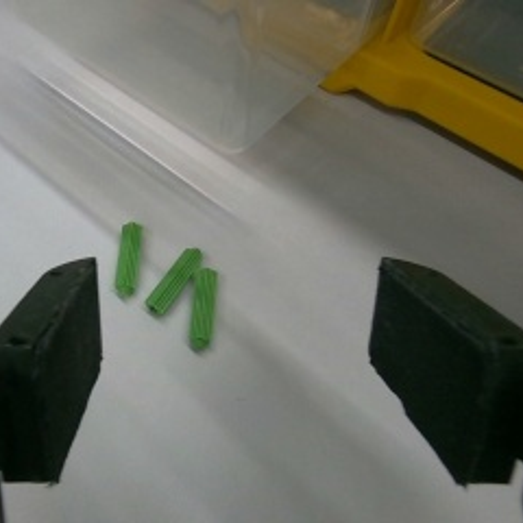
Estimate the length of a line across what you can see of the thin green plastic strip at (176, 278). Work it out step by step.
True size ≈ 2.5 cm
Edges: (153, 310), (197, 250)
Apparent size = √((197 − 153)² + (310 − 250)²) = 74 px
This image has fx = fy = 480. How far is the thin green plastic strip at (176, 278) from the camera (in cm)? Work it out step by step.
Distance from the camera = focal length × true size / apparent size = 480 × 2.5 / 74 = 16.2 cm
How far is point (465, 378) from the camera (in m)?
0.07
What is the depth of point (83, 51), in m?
0.21
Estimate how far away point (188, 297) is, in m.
0.15
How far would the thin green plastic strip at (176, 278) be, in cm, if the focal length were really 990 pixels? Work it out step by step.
Distance from the camera = focal length × true size / apparent size = 990 × 2.5 / 74 = 33.4 cm
